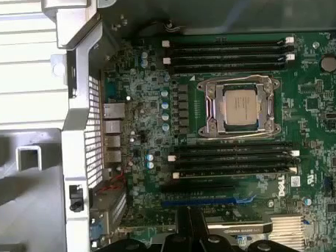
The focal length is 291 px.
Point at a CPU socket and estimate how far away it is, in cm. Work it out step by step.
Pixel: (240, 106)
Edge pixels: (206, 108), (273, 105)
Size in pixels = sqrt((273 - 206)^2 + (108 - 105)^2) = 67 px
Real size ≈ 8.3 cm
Depth = focal length * real size / size in pixels = 291 * 8.3 / 67 = 36.0 cm
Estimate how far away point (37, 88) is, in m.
0.378
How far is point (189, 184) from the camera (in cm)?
35.8
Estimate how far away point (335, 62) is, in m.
0.355
